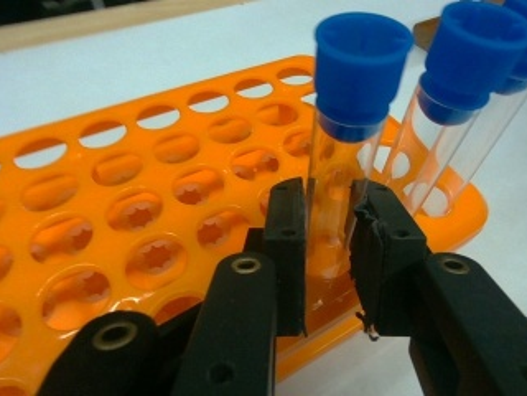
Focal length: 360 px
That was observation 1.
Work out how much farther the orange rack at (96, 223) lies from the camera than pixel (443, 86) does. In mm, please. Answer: Close to 62 mm.
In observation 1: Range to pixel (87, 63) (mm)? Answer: It's 276 mm away.
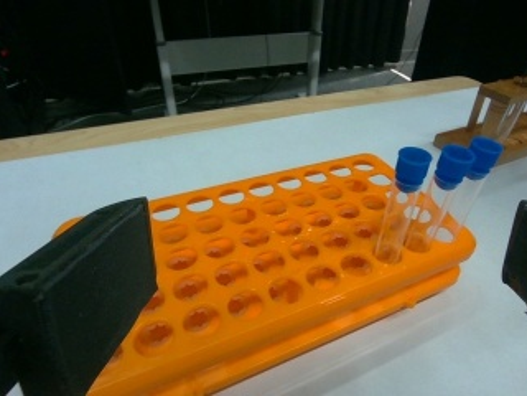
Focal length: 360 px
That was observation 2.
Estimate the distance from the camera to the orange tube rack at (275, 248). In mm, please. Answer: Depth: 213 mm.
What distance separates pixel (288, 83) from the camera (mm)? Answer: Roughly 2284 mm from the viewpoint.
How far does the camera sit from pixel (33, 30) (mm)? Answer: Roughly 1611 mm from the viewpoint.
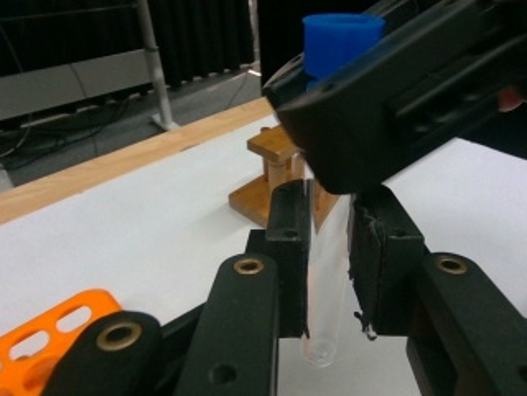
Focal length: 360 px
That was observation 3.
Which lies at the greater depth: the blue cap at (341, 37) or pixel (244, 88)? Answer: The more distant is pixel (244, 88).
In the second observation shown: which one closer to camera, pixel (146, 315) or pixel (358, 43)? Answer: Pixel (146, 315) is nearer.
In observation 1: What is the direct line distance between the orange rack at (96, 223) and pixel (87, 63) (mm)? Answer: I'd say 205 mm.
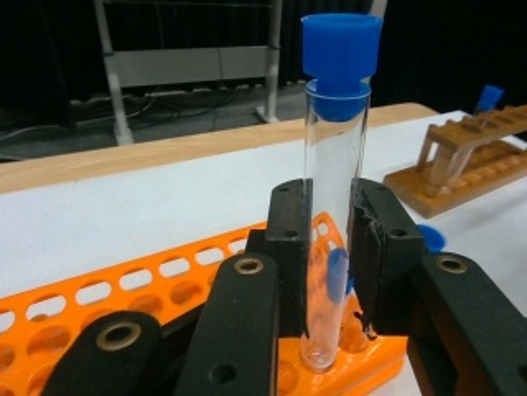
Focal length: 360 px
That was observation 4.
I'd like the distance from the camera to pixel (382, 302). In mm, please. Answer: 76 mm.
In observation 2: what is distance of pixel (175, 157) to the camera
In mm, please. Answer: Approximately 390 mm.
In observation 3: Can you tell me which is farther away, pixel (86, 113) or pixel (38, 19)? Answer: Pixel (86, 113), by depth.
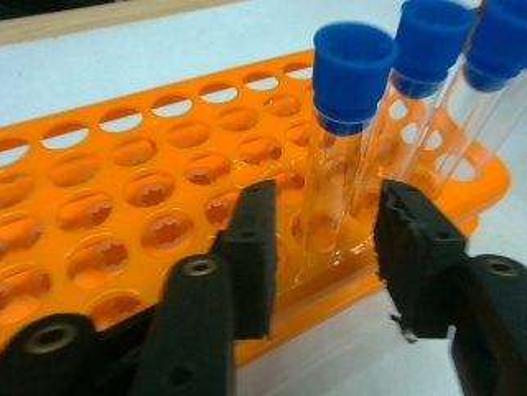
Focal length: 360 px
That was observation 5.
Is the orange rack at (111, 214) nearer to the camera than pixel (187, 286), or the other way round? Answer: I'd say pixel (187, 286).
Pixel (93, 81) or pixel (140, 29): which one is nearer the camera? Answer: Pixel (93, 81) is closer.
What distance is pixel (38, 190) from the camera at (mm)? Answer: I'd say 136 mm.
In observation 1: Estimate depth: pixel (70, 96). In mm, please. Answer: The camera is 250 mm from pixel (70, 96).
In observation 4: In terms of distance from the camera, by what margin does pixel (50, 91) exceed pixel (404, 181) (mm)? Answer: About 1095 mm.
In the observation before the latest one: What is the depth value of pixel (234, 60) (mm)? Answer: Around 1762 mm.
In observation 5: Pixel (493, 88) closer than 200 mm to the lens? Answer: Yes
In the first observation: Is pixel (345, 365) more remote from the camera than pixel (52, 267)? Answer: Yes
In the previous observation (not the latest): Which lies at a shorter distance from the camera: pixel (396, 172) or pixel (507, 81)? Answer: Pretty sure it's pixel (396, 172).
